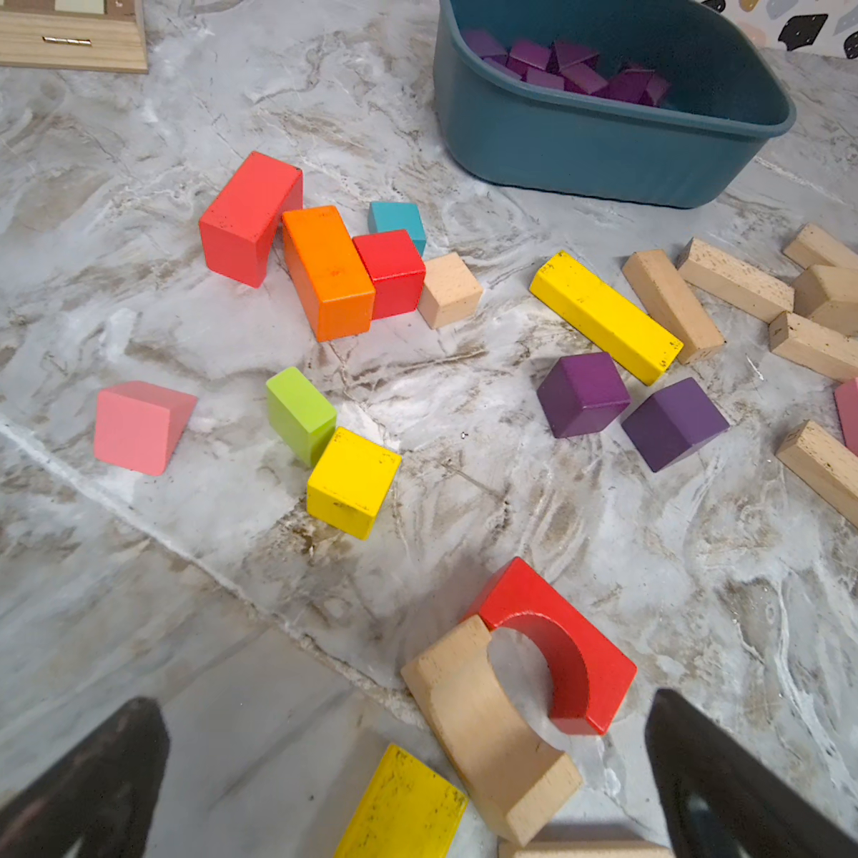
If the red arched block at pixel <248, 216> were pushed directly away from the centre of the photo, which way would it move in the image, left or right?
left
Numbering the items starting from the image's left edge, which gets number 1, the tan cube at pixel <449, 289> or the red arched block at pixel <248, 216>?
the red arched block
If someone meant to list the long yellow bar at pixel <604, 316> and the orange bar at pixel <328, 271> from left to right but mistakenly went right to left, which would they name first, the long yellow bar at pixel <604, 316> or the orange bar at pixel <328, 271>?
the long yellow bar
